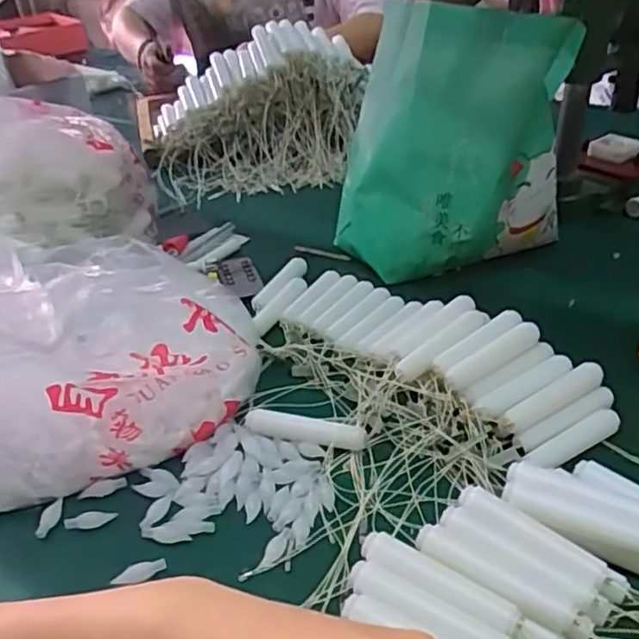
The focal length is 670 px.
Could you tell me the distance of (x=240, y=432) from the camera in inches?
19.72

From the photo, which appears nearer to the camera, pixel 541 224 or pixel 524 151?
pixel 524 151

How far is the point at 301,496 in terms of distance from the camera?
444 millimetres

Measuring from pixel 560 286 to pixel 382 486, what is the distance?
319 millimetres

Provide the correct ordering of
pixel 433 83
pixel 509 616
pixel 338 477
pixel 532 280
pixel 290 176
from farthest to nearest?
pixel 290 176, pixel 532 280, pixel 433 83, pixel 338 477, pixel 509 616

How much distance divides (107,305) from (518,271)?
41.6 cm

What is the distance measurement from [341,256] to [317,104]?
1.162ft

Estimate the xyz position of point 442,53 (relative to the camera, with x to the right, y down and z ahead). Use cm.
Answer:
(10.4, -22.0, 58.4)

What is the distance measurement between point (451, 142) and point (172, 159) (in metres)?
0.526

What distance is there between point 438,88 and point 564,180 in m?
0.228

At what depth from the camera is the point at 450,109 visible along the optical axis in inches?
23.77

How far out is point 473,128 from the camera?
1.971 feet

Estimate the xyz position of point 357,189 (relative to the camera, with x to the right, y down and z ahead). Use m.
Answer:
(0.039, -0.131, 0.698)

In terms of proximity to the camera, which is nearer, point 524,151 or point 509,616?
point 509,616

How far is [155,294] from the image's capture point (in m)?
0.503

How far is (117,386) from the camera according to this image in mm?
478

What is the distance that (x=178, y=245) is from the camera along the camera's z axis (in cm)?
78.5

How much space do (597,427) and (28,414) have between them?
403mm

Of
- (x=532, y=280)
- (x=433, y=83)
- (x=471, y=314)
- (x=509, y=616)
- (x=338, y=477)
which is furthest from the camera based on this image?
(x=532, y=280)

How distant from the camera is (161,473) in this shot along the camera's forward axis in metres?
0.475

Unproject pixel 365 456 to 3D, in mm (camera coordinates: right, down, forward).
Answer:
(34, 100, 479)

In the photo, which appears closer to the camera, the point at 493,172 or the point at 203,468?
the point at 203,468

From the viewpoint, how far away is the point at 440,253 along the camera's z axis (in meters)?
0.663
